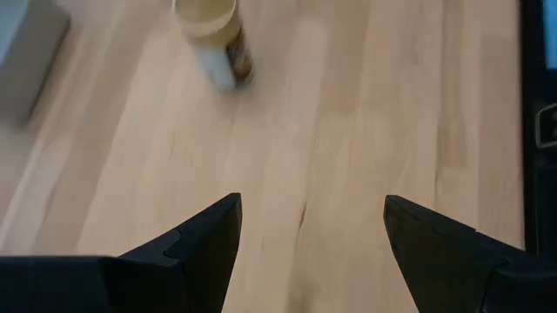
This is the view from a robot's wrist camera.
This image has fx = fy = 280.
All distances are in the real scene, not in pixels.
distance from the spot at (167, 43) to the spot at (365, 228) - 33.6 cm.
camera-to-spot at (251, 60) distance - 33.0 cm.
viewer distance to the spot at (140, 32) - 37.4 cm.
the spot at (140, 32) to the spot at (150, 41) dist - 2.1 cm.
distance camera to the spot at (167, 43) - 36.8 cm.
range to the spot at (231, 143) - 33.0 cm.
